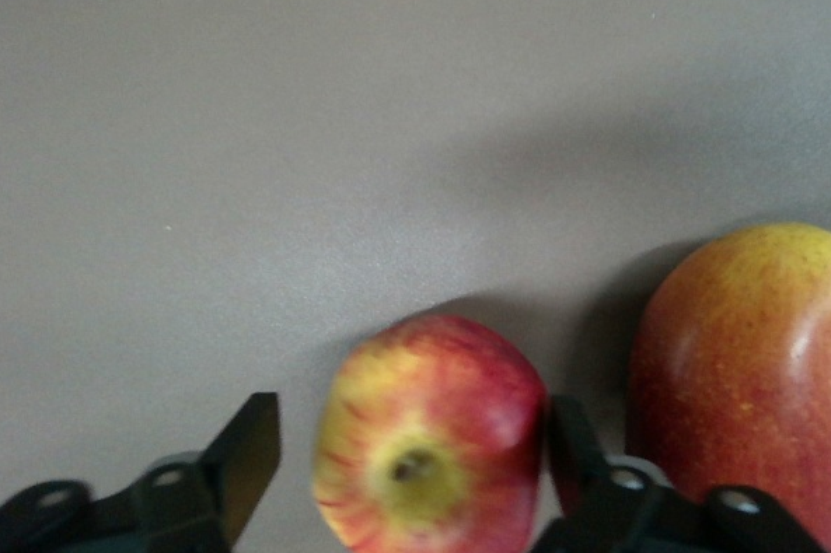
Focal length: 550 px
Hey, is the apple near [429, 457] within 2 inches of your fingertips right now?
yes

